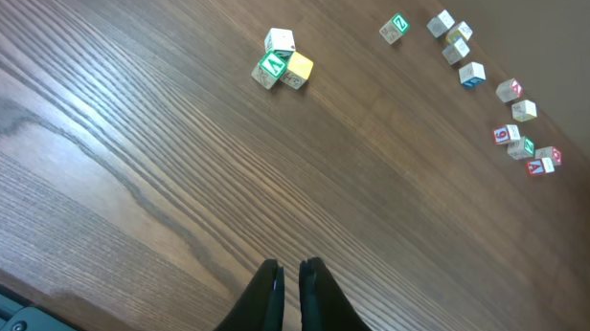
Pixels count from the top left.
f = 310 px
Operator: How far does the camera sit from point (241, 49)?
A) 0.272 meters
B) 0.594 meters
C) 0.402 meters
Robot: C
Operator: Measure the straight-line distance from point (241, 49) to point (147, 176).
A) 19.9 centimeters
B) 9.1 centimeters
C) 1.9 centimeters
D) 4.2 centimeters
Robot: A
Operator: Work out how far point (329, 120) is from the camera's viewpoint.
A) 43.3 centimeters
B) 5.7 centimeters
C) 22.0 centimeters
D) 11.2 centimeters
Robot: A
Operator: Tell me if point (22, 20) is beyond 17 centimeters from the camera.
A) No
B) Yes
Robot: B
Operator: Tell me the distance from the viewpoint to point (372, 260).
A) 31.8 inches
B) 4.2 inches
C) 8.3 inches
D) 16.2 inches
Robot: D
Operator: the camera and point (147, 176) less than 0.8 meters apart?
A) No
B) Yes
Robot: B
